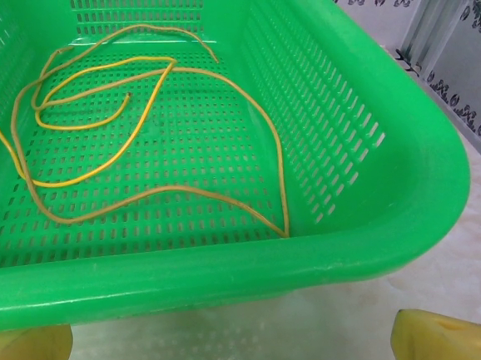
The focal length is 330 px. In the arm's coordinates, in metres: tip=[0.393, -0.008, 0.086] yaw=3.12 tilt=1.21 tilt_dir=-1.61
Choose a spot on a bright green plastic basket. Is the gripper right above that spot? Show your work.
Bright green plastic basket: pixel (214, 274)
Going straight down, the gripper lands at: (232, 326)
Error right in the image: about -0.005 m
Error up in the image: about 0.004 m
Image right, in the arm's axes = (cos(yaw), sin(yaw)) = (cos(3.12), sin(3.12)) = (-1.000, 0.022)
Image up, in the arm's axes = (-sin(yaw), cos(yaw)) = (-0.022, -1.000)
Move = error right * image right + error up * image up = -0.005 * (-1.000, 0.022) + 0.004 * (-0.022, -1.000) = (0.005, -0.004) m
Goal = tip + move = (0.393, -0.008) + (0.005, -0.004) = (0.398, -0.012) m
Distance to move = sqrt(0.005^2 + (-0.004)^2) = 0.006 m
Lined up (within 0.02 m)? 0.006 < 0.02, so yes
